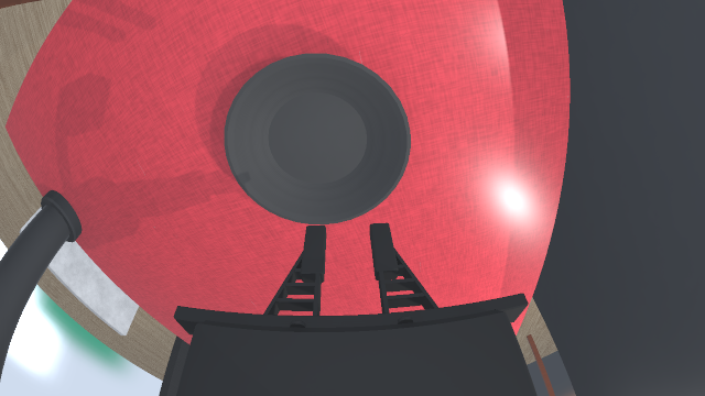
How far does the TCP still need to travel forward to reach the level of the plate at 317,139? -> 11cm
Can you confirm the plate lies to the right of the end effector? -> no
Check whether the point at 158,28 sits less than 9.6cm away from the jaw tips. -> no
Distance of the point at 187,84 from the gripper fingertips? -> 18cm
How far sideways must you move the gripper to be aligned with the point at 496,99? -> right 13cm
